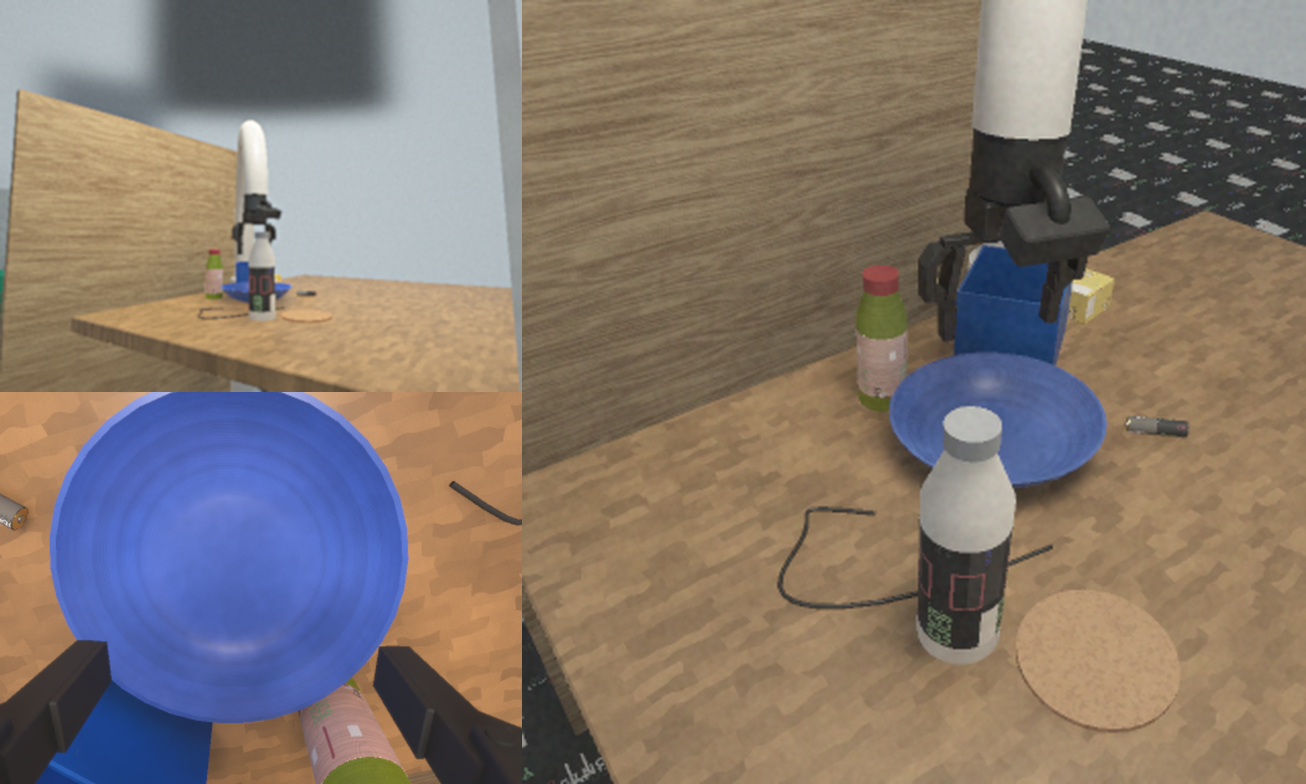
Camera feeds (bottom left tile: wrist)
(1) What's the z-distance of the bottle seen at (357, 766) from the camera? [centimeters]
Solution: That's 16.0 cm.
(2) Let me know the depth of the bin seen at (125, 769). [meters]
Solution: Roughly 0.166 m from the viewpoint.
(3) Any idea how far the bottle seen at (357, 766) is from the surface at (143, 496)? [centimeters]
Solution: They're about 16.9 cm apart.
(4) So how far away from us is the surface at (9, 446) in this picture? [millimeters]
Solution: Roughly 179 mm from the viewpoint.
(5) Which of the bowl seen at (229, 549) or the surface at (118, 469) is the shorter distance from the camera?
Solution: Looks like the surface at (118, 469).
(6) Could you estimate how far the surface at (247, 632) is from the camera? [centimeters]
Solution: Roughly 21.7 cm from the viewpoint.
